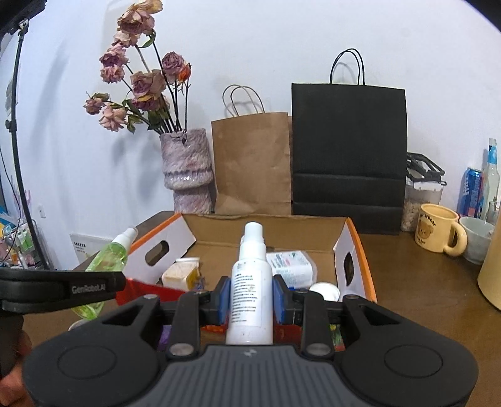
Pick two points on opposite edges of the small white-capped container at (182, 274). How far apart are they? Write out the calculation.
True size: about 5.6 cm
Edges: (162, 274), (200, 274)
Apparent size = 200 - 162 = 38 px
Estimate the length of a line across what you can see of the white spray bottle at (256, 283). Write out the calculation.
True size: about 2.4 cm
Edges: (230, 283), (272, 283)
Apparent size = 272 - 230 = 42 px
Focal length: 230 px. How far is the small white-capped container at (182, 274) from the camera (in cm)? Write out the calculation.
Depth = focal length * true size / apparent size = 230 * 5.6 / 38 = 33.9 cm
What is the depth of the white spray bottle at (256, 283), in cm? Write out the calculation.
Depth = focal length * true size / apparent size = 230 * 2.4 / 42 = 13.1 cm
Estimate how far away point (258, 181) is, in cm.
55.0
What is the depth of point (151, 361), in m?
0.048
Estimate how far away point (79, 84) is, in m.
0.650
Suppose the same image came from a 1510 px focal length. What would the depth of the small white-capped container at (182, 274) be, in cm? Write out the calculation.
Depth = focal length * true size / apparent size = 1510 * 5.6 / 38 = 222.5 cm
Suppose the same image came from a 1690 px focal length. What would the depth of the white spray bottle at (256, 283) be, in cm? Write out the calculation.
Depth = focal length * true size / apparent size = 1690 * 2.4 / 42 = 96.6 cm
